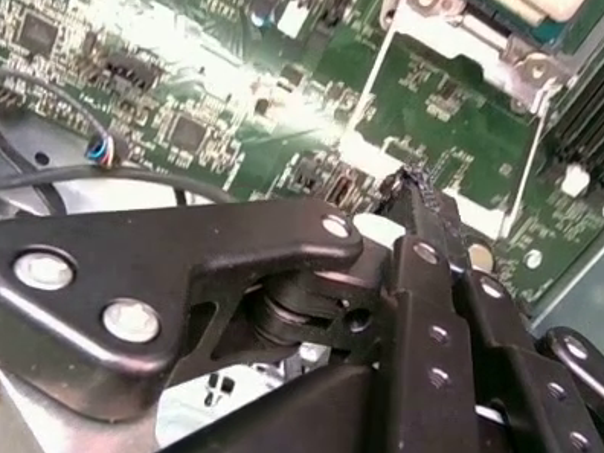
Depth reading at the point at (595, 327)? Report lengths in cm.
22.0
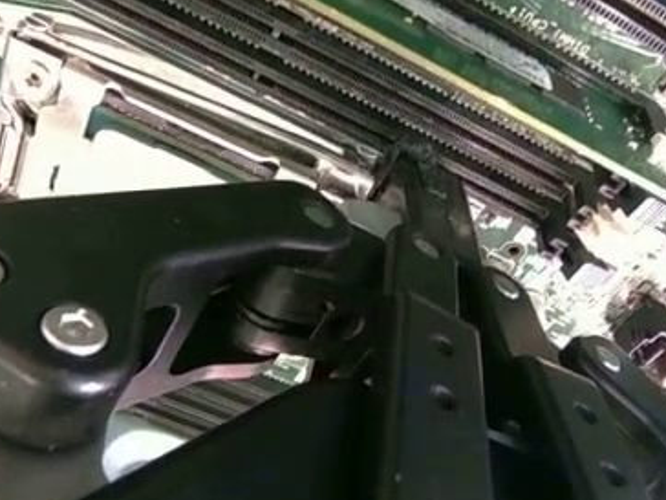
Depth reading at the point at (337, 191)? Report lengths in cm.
16.2
